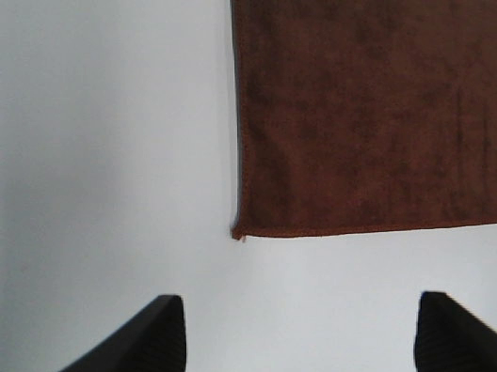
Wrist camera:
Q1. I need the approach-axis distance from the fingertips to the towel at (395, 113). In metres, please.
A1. 0.221 m along the approach axis.

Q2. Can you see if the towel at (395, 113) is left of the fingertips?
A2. No.

